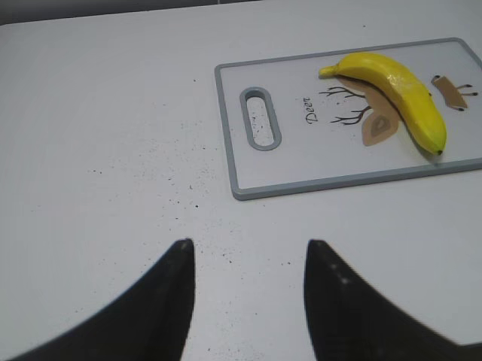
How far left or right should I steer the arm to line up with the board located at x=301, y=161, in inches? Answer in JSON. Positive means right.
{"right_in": 2.4}
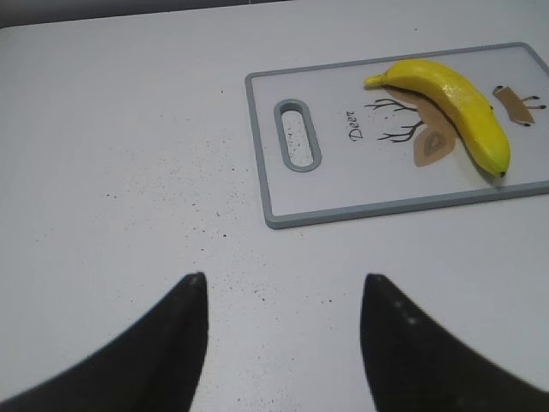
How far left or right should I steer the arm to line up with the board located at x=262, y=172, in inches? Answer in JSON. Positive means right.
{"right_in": -0.8}
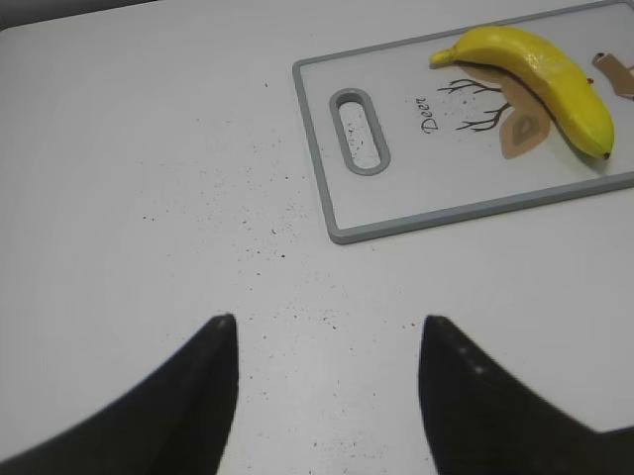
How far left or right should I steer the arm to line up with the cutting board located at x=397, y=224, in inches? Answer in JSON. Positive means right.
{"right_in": 2.3}
